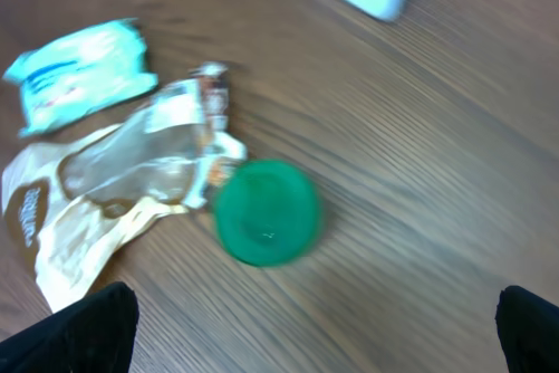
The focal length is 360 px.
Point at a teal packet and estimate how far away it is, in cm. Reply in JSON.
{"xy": [84, 73], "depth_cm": 31.0}
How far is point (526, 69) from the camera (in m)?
0.311
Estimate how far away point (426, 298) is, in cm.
28.2
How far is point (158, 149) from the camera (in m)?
0.263
